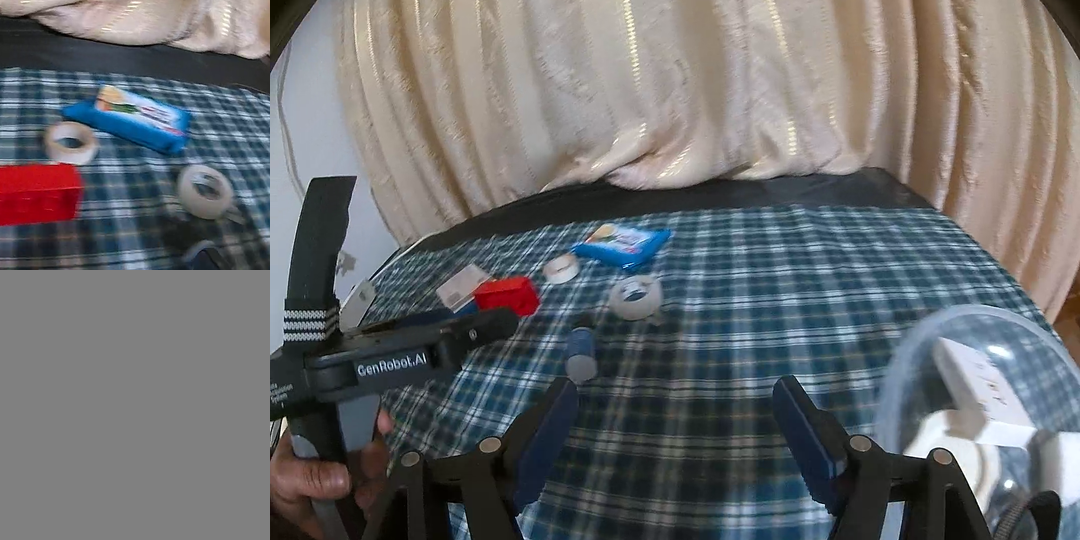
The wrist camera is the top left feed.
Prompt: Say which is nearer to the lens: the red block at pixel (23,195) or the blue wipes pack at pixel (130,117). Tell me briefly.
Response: The red block.

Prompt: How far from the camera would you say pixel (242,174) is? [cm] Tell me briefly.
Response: Estimated at 27cm.

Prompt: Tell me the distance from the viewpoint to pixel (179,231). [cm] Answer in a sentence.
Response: It's about 20cm away.

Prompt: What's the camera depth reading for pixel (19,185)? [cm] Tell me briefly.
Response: Roughly 15cm from the viewpoint.

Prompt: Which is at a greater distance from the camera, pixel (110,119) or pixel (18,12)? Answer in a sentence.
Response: Pixel (18,12) is further.

